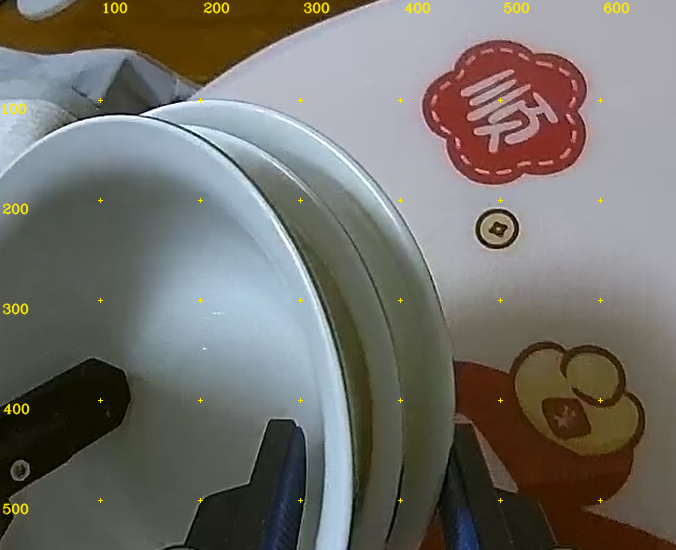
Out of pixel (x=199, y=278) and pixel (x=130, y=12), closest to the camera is pixel (x=199, y=278).
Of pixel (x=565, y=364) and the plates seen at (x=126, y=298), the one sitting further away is pixel (x=565, y=364).
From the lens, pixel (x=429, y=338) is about 5 inches away.
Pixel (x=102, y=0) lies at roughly 64 inches from the camera.
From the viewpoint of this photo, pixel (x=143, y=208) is 6 inches away.
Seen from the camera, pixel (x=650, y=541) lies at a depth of 7 inches.
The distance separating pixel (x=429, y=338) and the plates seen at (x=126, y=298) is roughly 4 inches.
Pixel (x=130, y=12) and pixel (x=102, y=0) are 6 inches apart.
